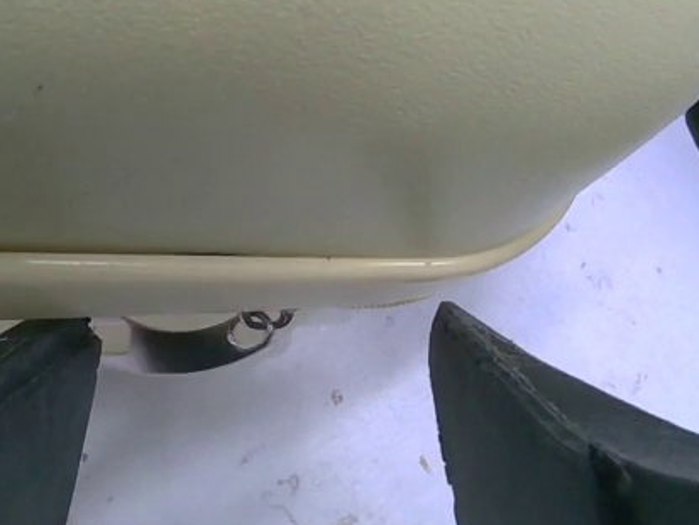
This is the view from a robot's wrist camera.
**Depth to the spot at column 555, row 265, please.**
14.5 inches

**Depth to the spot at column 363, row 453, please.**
10.8 inches

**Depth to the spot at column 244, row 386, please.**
10.3 inches

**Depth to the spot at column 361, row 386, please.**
11.2 inches

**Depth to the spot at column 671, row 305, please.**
15.7 inches

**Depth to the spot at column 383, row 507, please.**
10.6 inches

